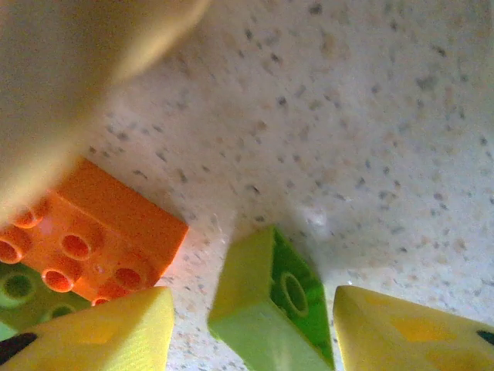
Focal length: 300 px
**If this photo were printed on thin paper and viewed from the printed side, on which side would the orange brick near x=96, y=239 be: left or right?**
left

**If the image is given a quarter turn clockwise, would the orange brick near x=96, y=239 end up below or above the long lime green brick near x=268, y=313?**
above

